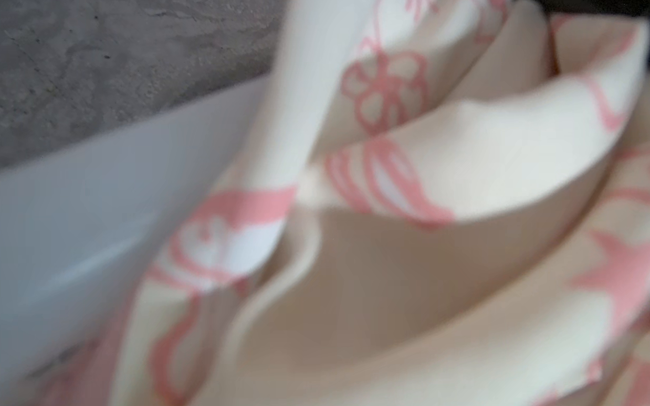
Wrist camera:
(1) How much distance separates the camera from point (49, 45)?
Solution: 133 mm.
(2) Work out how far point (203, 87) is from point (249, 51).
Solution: 26 mm.
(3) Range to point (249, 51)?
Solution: 161 mm.
